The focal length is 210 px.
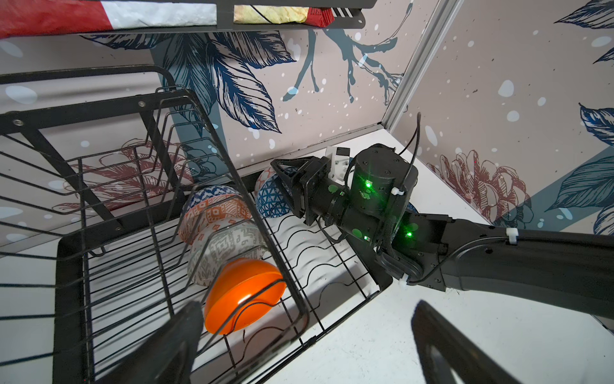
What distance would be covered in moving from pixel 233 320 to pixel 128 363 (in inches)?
11.25

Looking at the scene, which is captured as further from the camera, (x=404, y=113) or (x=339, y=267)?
(x=404, y=113)

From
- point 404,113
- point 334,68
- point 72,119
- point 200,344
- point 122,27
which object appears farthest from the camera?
point 404,113

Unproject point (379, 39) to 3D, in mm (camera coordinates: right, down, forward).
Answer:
(180, -338, 527)

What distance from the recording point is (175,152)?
1.418 ft

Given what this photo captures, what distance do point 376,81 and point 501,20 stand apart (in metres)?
0.277

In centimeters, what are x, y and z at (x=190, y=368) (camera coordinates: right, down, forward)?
(-4.6, 6.7, 8.5)

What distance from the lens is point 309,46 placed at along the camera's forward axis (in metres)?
0.444

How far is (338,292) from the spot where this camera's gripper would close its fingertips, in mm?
306

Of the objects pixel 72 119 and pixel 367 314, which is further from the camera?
pixel 367 314

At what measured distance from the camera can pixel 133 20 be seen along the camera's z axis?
6.45 inches

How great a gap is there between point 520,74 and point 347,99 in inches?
14.97

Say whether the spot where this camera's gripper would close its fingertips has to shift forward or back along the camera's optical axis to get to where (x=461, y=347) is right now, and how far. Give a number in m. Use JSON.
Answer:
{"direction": "back", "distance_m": 0.027}

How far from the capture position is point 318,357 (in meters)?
0.328

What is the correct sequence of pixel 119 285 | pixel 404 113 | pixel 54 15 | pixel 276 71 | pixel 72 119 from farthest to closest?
pixel 404 113
pixel 276 71
pixel 119 285
pixel 72 119
pixel 54 15

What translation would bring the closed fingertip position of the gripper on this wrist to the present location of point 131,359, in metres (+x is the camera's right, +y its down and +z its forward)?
(-0.051, -0.003, -0.030)

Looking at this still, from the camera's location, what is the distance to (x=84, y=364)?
264 millimetres

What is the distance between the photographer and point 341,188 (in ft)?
1.062

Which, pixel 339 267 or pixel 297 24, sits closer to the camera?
pixel 297 24

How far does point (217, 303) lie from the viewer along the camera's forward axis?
256mm

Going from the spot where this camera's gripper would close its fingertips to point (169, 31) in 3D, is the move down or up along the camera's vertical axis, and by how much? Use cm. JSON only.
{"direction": "up", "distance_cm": 17.4}

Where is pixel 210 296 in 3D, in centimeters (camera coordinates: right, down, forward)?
(-11.9, 12.7, 26.9)

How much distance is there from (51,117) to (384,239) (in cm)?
36.2

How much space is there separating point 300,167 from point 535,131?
54.6cm

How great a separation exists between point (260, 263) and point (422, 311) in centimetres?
24.2

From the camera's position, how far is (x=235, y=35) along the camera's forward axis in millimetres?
360

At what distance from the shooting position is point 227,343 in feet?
1.017
